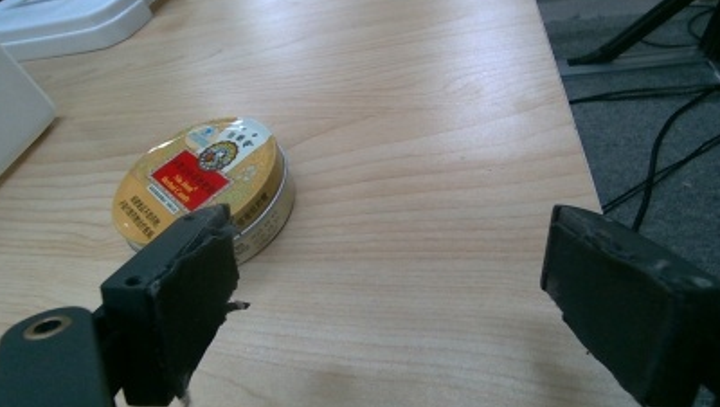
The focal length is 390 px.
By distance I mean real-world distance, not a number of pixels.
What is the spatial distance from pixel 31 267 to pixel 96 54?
0.247m

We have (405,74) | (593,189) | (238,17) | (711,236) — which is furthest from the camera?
(711,236)

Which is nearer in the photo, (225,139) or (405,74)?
(225,139)

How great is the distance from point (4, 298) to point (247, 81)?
0.536ft

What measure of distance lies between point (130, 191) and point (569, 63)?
4.104 feet

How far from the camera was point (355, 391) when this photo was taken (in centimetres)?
11.1

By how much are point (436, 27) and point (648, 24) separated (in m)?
1.079

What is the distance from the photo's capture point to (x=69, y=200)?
0.204 m

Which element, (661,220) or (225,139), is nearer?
(225,139)

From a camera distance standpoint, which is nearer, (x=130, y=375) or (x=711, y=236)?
(x=130, y=375)

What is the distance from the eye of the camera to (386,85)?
20.8 cm

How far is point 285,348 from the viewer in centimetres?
12.4

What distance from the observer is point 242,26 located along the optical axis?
0.309m

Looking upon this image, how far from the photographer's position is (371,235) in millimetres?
146

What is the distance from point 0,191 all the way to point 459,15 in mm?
293

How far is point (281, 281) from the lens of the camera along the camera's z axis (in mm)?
141

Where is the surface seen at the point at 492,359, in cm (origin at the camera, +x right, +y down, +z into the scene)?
(3.7, 4.3, 10.9)

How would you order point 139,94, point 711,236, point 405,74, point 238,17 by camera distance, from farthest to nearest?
point 711,236 > point 238,17 > point 139,94 > point 405,74

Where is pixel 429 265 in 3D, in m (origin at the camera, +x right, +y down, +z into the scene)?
(0.023, 0.021, 0.133)

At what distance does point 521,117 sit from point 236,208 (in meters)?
0.124

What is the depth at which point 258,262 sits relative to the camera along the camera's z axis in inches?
5.88

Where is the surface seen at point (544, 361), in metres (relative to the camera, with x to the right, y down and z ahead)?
(0.050, 0.043, 0.106)

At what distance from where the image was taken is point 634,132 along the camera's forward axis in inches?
35.87
